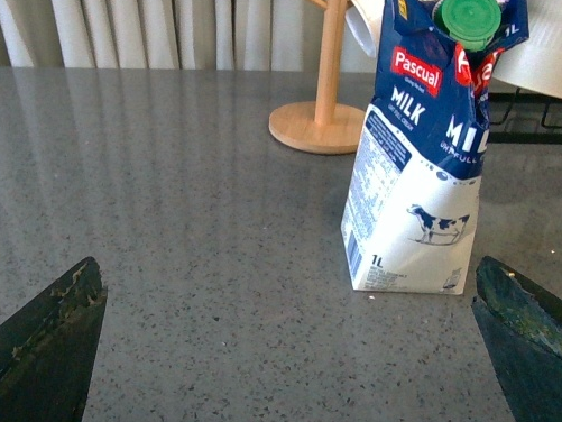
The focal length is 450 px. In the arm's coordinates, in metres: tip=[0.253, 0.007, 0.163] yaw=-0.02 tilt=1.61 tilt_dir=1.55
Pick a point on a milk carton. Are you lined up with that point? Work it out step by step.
Milk carton: pixel (410, 221)
Going straight down, the gripper lands: below the picture
Error right in the picture ≈ 0.090 m
Error up in the picture ≈ 0.132 m
Picture right, in the arm's axes = (cos(yaw), sin(yaw)) = (cos(-0.02), sin(-0.02)) = (1.000, -0.020)
Picture up, in the arm's axes = (-sin(yaw), cos(yaw)) = (0.020, 1.000)
Move = error right · picture right + error up · picture up = 0.090 · (1.000, -0.020) + 0.132 · (0.020, 1.000) = (0.093, 0.130) m
Goal = tip + move = (0.253, 0.007) + (0.093, 0.130) = (0.346, 0.137) m
Length of the move = √(0.093² + 0.130²) = 0.160 m
Lined up (within 0.02 m)? 0.160 ≥ 0.02, so no
